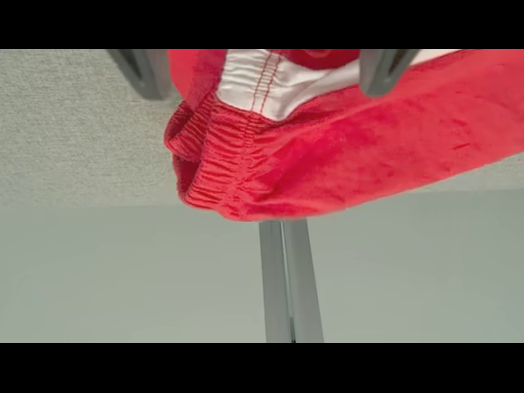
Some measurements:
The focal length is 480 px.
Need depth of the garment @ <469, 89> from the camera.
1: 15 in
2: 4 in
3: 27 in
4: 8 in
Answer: 4
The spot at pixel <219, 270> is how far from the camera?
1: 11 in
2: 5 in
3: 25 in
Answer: 3
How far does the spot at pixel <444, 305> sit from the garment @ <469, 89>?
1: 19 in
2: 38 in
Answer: 1
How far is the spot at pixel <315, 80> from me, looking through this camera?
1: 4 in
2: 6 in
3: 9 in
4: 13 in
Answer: 2
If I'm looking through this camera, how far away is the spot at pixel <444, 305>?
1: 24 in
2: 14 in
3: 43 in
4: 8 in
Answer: 1
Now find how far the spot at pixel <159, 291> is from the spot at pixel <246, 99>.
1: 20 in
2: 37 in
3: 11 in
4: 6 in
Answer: 1
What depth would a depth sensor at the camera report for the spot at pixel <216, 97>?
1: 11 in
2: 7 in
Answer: 2
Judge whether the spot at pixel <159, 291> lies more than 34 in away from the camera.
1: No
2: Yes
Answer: 1
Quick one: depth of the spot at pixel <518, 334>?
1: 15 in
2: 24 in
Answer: 2
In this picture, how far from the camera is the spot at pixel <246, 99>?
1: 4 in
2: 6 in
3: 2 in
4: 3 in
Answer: 2
